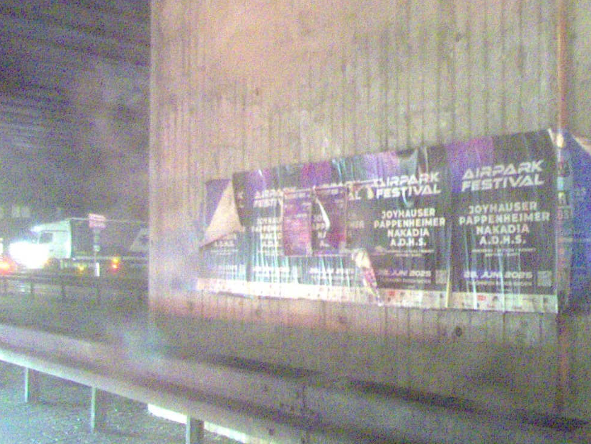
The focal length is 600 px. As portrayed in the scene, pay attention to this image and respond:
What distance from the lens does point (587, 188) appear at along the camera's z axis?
8.38 ft

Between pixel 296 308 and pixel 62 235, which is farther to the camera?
pixel 62 235

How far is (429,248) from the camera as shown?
3141 millimetres

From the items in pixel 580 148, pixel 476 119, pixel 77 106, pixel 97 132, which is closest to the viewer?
pixel 580 148

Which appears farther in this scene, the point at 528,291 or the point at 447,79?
the point at 447,79

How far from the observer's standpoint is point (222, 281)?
4.51 m

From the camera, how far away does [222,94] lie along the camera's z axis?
181 inches

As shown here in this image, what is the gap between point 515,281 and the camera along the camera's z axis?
2733 mm

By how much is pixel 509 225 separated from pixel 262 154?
6.44 ft

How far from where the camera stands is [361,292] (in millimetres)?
3494

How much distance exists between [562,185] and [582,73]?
1.64 feet

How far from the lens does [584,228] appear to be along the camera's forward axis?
2.57 metres

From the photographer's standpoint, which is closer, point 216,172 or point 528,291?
point 528,291

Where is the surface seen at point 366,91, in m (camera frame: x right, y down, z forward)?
(0.42, -0.73, 3.52)

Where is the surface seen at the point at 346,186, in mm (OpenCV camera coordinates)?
(314, -206, 3621)

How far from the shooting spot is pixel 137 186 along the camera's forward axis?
526 cm

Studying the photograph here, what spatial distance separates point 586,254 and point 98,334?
974 cm

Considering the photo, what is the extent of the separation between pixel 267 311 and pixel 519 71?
224 centimetres

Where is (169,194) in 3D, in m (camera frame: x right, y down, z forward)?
(-0.98, -0.21, 5.07)

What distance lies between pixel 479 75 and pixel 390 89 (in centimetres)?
58

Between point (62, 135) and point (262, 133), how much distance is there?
16656mm

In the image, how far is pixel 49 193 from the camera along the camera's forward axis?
61.5 meters

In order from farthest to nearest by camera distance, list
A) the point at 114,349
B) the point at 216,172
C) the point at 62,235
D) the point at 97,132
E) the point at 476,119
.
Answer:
the point at 62,235, the point at 97,132, the point at 114,349, the point at 216,172, the point at 476,119
